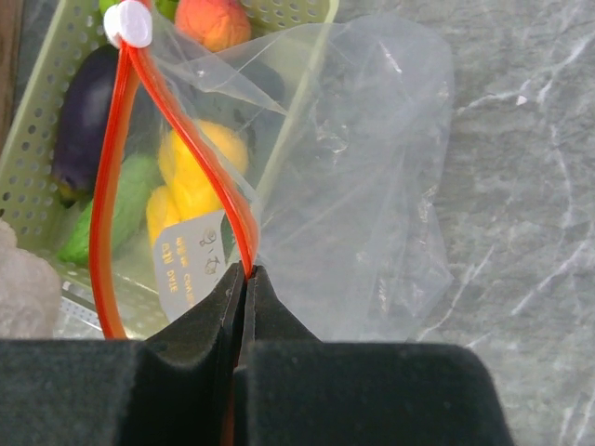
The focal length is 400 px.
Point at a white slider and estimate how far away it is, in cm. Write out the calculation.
Location: (131, 25)
Edges: (103, 24), (152, 24)
Apparent span = 152 - 103 = 49 px
Physical span ≈ 1.6 cm
Distance = focal length × physical span / apparent span = 400 × 1.6 / 49 = 13.1 cm
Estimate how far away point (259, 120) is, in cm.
35.9
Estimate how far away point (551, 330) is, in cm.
32.5
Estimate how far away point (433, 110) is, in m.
0.344
